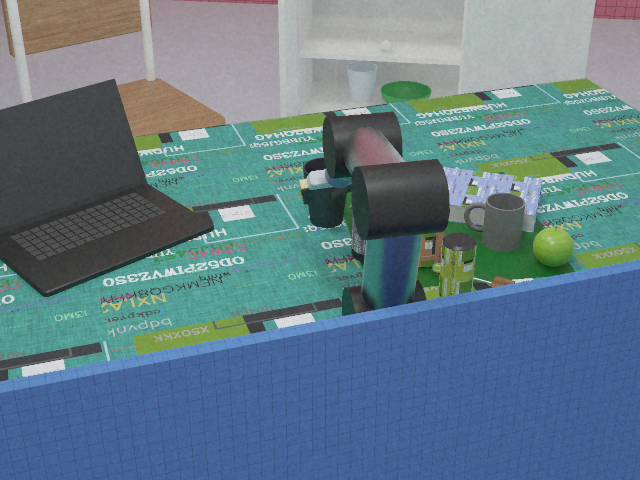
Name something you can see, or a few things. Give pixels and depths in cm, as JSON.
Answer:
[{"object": "can", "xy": [457, 264], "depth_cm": 150.3}]

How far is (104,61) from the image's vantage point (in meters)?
4.382

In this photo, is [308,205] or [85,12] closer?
[308,205]

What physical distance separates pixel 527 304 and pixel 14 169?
3.362 feet

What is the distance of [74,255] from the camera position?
1708 mm

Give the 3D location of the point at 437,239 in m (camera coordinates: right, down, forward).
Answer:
(0.200, -0.001, 1.665)

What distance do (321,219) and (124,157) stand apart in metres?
0.423

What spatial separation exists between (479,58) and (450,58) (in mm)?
233

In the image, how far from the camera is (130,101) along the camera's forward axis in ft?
9.029

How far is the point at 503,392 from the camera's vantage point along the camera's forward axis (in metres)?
1.264

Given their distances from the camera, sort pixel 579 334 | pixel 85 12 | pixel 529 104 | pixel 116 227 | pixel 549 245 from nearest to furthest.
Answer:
pixel 579 334 → pixel 549 245 → pixel 116 227 → pixel 529 104 → pixel 85 12

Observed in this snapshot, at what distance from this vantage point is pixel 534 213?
5.872 feet

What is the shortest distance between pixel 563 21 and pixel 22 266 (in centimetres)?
155.2

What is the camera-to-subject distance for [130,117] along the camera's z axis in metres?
2.653

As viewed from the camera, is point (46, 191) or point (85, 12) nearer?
point (46, 191)

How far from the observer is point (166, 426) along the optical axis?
3.655 ft

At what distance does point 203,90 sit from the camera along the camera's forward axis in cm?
407.5

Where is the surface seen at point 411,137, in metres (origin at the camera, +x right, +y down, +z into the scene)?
(0.203, -0.228, 2.172)
